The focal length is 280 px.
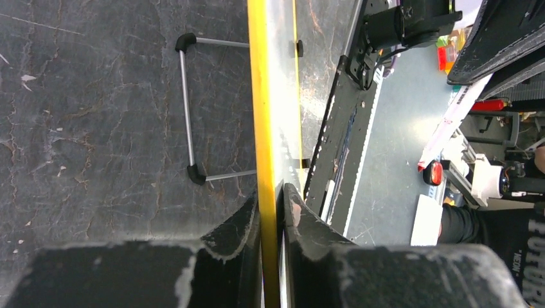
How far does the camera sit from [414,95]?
0.66 metres

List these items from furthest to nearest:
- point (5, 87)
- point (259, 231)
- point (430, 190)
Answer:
point (430, 190), point (5, 87), point (259, 231)

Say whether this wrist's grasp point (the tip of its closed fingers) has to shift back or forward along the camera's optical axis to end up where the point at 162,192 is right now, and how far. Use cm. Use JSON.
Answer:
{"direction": "forward", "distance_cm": 13.0}

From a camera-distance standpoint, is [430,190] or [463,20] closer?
[463,20]

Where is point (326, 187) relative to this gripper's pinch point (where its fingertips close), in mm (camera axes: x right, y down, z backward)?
(82, 35, -303)

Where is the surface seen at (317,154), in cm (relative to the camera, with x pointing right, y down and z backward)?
(6.4, 0.0, -43.7)

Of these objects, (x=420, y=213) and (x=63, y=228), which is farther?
(x=420, y=213)

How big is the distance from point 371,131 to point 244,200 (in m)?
0.31

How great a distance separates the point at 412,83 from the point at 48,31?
66.7 cm

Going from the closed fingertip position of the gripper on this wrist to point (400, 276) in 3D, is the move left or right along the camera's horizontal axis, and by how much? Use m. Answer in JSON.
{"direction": "right", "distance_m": 0.016}

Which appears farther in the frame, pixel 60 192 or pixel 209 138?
pixel 209 138

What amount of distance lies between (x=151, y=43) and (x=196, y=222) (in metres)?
0.19

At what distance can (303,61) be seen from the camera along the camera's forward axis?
1.343 ft

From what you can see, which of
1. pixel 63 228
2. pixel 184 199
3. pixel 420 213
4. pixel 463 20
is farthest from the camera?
pixel 420 213

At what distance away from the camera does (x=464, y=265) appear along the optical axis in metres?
0.03

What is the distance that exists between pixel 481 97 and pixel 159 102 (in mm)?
261

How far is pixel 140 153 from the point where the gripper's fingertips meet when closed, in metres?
0.17

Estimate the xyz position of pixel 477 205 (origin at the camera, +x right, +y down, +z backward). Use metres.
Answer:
(0.723, 0.183, -0.992)

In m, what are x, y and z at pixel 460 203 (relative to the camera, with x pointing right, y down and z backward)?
(0.659, 0.173, -0.988)

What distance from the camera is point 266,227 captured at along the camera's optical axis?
0.10 m

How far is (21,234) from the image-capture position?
210 millimetres

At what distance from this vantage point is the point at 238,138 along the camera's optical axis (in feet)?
1.10

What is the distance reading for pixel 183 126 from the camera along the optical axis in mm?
291

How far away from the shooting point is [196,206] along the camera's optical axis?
304 millimetres

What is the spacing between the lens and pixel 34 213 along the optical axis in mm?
214

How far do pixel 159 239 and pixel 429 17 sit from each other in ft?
1.52

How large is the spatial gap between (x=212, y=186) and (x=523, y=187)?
1.03 m
